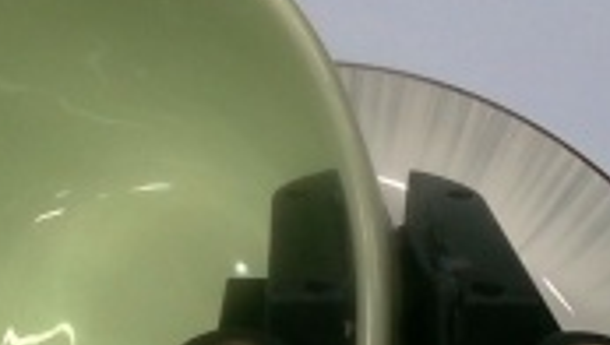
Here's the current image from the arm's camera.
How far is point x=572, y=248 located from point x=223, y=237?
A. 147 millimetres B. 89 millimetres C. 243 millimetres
B.

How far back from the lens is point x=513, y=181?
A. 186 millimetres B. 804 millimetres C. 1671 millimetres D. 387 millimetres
A.

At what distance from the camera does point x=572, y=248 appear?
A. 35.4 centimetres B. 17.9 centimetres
B.

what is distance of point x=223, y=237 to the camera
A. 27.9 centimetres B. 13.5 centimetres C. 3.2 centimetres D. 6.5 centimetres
B.

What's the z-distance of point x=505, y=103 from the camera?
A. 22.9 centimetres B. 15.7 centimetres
A.

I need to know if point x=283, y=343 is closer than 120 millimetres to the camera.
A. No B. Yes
B.

